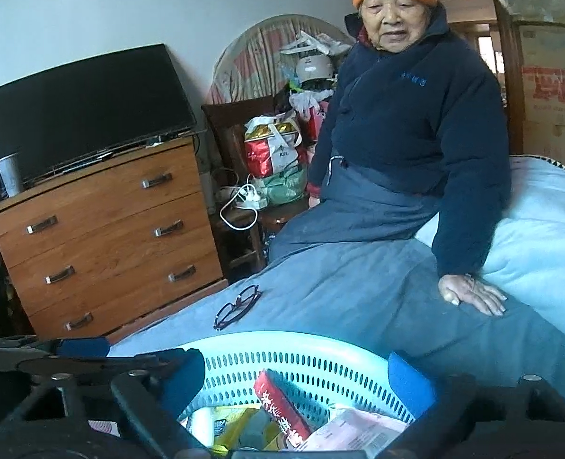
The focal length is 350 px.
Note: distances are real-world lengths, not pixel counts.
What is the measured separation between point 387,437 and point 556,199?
2.226ft

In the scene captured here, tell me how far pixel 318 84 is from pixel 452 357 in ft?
5.520

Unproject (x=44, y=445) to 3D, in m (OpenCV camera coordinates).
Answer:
(-0.048, 0.040, 0.047)

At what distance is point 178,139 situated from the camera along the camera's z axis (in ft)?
4.120

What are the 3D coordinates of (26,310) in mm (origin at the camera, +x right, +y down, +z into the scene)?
(-906, 251, 972)

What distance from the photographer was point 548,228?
1.697ft

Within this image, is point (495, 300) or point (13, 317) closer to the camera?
point (495, 300)

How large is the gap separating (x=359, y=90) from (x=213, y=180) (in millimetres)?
1029

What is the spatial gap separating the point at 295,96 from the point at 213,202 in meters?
0.749

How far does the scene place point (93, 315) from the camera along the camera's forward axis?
1.132m

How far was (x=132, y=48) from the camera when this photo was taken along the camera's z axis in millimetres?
1407

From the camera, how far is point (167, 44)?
4.963ft

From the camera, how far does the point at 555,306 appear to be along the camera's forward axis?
458 millimetres

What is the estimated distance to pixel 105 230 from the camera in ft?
3.721

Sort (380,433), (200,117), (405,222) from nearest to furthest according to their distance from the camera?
(380,433)
(405,222)
(200,117)

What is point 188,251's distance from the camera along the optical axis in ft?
4.416

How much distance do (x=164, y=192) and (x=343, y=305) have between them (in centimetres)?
86.6

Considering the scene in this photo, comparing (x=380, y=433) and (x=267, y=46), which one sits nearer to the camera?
(x=380, y=433)

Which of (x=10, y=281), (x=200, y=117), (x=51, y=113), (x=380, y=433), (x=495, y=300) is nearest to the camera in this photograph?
(x=380, y=433)

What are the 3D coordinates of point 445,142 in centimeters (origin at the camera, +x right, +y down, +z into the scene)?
(34.2, -19.4, 68.0)

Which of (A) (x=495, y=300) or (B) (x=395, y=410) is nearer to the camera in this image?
(B) (x=395, y=410)

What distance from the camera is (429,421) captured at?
6.1 centimetres

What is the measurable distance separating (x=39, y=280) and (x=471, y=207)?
1292 millimetres
